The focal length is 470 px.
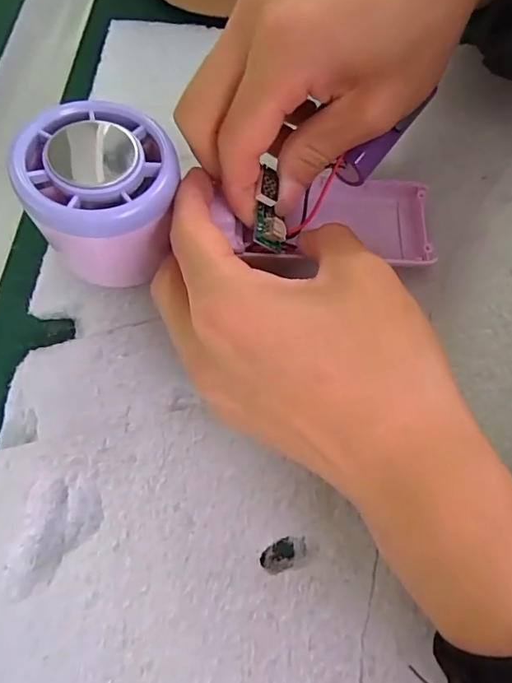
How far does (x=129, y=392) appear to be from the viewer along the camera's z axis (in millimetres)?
208

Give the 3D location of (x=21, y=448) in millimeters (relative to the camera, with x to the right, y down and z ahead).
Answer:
(-88, 39, 208)

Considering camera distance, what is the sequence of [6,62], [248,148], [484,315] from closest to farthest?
[248,148] < [484,315] < [6,62]

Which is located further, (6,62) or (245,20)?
(6,62)

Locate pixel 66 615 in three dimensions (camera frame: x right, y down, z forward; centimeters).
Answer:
(-6.2, 9.3, 18.7)

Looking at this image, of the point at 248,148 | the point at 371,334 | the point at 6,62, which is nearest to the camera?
the point at 371,334

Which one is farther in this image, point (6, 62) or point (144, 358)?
point (6, 62)

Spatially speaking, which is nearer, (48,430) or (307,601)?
(307,601)

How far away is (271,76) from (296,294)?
7.4 centimetres

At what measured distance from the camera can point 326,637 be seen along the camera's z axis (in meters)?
0.173

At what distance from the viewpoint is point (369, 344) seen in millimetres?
133

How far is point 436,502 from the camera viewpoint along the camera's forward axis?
4.86 inches

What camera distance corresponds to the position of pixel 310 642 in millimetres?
173

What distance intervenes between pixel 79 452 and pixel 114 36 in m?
0.221

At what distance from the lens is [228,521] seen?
0.189 m

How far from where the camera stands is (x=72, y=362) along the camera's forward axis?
21.3 centimetres

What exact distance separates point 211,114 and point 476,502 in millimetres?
154

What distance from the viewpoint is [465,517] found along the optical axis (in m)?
0.120

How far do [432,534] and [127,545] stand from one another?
117 millimetres

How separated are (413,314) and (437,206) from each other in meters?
0.092

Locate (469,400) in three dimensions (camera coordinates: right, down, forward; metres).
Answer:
(0.091, 0.024, 0.188)

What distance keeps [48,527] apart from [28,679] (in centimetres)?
4.5

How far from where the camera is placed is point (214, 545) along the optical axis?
187mm
